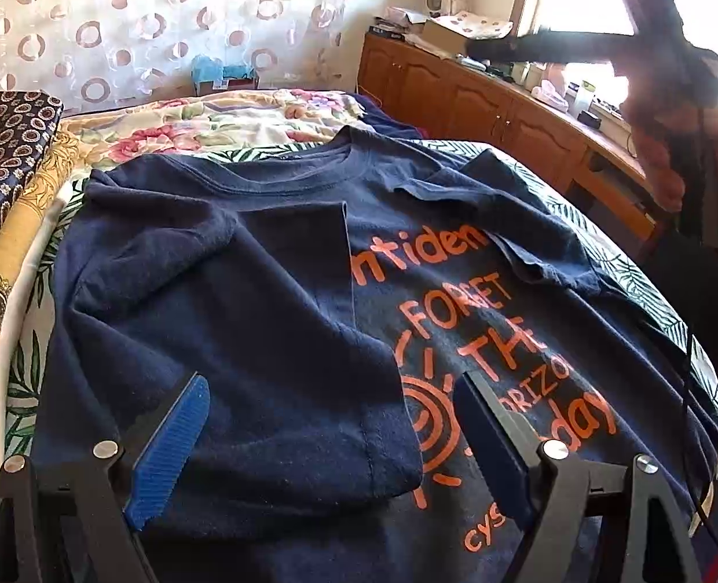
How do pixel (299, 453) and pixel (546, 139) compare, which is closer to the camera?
pixel (299, 453)
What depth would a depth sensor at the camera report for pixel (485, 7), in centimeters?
146.3
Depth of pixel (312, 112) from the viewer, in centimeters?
111.5
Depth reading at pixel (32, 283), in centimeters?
15.0
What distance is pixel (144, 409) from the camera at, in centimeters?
12.0
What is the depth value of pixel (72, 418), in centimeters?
10.7
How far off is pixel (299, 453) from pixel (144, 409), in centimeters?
6.5
